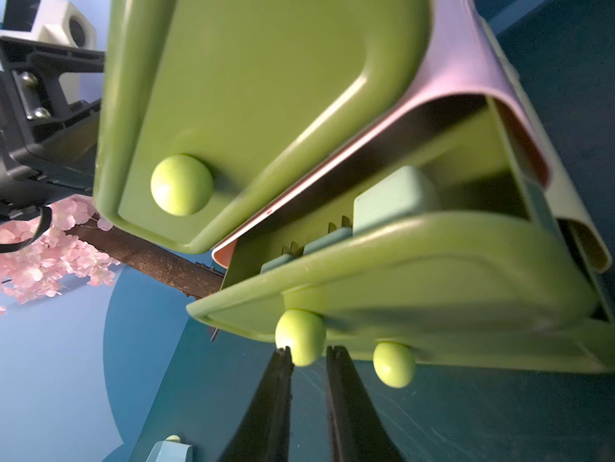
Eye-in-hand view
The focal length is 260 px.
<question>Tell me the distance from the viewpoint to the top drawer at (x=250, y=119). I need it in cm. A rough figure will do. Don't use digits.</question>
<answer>Eight centimetres</answer>
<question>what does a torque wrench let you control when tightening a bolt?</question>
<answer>How much torque is applied.</answer>
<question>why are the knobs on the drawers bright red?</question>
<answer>They aren't red, they're light green.</answer>
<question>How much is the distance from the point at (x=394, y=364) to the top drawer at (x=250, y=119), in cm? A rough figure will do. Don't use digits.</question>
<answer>Thirteen centimetres</answer>
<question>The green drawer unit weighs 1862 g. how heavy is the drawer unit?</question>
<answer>1862 g</answer>
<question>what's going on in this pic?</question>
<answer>A gripper's dark fingers are next to a knob on an open green drawer that holds some pale blocky items, with pink blossoms and robot hardware off to the left.</answer>
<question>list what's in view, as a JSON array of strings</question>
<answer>["green drawers", "round light green knobs", "pale blocky items in the open drawer", "pink blossoms", "brown branch", "dark gripper fingers", "black and white robot hardware", "dark teal surface"]</answer>
